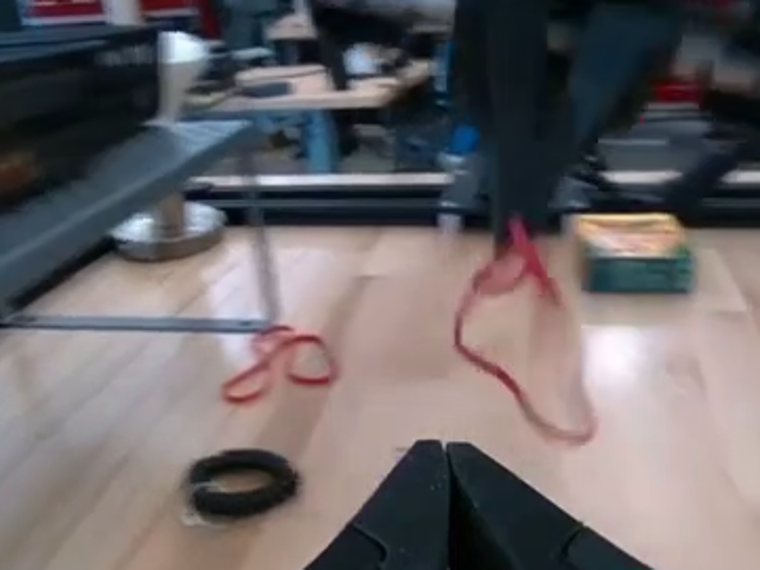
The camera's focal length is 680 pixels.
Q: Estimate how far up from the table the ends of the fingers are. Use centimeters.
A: 13.5 centimeters
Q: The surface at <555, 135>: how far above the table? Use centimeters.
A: 16.0 centimeters
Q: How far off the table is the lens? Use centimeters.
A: 20.5 centimeters
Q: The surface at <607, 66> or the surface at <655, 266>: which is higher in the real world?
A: the surface at <607, 66>
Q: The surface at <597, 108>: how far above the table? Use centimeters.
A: 16.6 centimeters
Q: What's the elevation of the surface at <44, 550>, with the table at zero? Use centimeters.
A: 0.0 centimeters
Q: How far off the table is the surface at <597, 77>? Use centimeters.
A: 17.5 centimeters
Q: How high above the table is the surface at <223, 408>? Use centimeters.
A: 0.0 centimeters
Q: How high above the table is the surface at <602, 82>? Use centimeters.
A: 17.3 centimeters
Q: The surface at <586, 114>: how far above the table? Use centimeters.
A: 16.5 centimeters
